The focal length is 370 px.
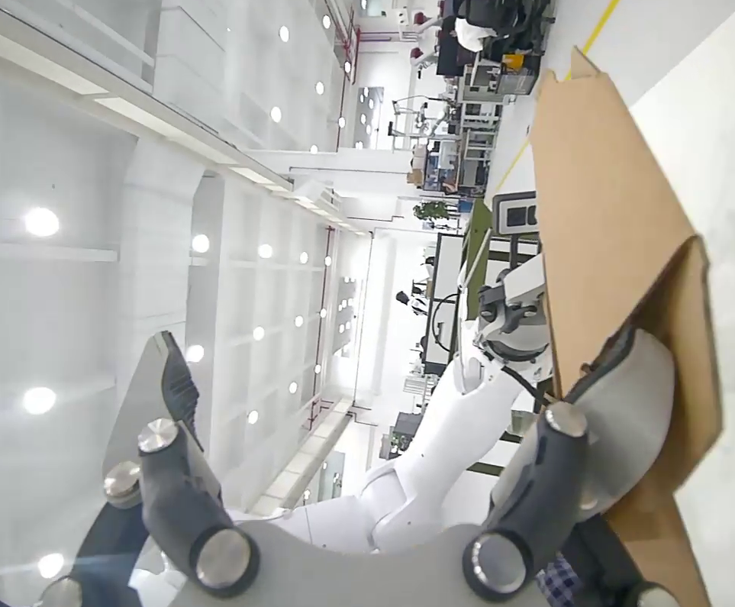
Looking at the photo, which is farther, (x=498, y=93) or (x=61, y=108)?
(x=61, y=108)

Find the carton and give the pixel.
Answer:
(609, 227)

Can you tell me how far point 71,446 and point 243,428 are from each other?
234.7cm

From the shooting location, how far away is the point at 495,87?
2610 millimetres

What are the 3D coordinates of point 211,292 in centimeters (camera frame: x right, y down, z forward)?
(-216.1, -16.3, 500.5)

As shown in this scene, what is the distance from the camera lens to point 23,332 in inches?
128.09

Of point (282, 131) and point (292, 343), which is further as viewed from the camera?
point (292, 343)

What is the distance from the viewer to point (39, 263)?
11.094ft

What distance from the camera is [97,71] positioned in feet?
10.699

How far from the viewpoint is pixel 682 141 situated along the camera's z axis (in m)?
0.351

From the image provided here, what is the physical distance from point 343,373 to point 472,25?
5995 millimetres

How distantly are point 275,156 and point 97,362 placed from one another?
3.570m

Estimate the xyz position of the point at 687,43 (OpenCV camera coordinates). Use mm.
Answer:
(954, -781, 971)

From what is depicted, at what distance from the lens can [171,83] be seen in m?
4.017

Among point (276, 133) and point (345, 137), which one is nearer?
point (276, 133)

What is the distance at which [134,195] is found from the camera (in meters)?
4.036

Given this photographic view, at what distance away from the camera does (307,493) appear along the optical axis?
19.278ft

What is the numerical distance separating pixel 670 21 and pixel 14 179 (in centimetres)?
476.0
